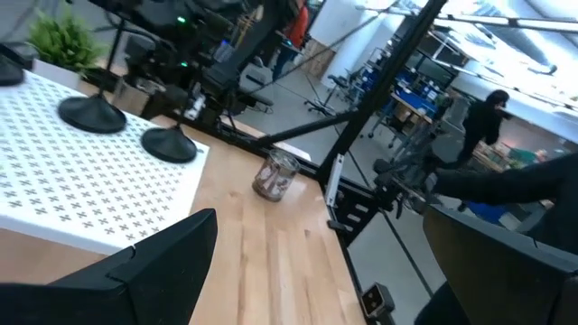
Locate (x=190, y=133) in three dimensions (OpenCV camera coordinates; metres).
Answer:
(-0.248, -0.080, 0.717)

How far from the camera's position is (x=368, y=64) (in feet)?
15.453

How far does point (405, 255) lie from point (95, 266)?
281.6 centimetres

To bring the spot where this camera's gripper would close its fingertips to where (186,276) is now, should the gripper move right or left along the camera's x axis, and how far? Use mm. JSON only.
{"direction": "left", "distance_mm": 40}

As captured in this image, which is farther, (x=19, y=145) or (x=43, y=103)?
(x=43, y=103)

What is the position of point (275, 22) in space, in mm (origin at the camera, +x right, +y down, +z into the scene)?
(-39, -345, 699)

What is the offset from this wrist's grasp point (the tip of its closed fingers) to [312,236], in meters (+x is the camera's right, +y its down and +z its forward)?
(0.034, 0.131, 0.506)

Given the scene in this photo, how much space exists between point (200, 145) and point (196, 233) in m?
0.344

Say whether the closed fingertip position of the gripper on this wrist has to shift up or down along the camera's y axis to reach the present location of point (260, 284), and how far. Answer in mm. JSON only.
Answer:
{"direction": "down", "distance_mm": 162}

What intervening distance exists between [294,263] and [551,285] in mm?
489

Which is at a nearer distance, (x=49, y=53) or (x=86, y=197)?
(x=86, y=197)

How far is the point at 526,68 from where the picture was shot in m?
4.193

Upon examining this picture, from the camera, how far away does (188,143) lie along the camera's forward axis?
0.371 meters

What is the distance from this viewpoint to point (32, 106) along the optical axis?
0.993ft

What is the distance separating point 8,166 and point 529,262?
327mm

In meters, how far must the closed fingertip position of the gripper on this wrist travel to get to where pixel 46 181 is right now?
0.248

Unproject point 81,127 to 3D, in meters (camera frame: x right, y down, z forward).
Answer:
(-0.225, -0.041, 0.311)

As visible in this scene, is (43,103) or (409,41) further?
(409,41)

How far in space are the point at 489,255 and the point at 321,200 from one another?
0.705 meters

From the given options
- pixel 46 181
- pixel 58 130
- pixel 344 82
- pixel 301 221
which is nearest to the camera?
pixel 46 181

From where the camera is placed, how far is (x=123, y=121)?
349mm

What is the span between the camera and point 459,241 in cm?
8.7

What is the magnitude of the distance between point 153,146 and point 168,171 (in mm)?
37

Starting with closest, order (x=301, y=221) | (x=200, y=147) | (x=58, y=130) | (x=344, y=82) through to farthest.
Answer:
(x=58, y=130)
(x=200, y=147)
(x=301, y=221)
(x=344, y=82)

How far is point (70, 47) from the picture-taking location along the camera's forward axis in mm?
519

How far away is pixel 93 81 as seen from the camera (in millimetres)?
675

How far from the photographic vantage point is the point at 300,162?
2.891 feet
